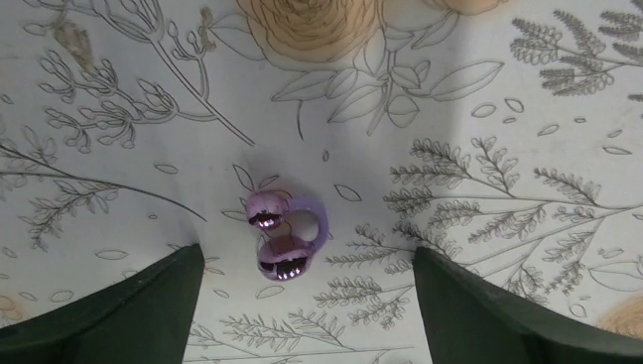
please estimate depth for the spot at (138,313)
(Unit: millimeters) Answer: 94 mm
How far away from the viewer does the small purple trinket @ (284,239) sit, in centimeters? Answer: 13.9 cm
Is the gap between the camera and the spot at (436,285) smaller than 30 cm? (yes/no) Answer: Yes
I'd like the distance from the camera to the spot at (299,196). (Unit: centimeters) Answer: 13.8 cm
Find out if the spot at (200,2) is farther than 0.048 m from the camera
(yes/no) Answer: Yes
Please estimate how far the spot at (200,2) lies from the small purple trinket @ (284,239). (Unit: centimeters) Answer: 7.3 cm
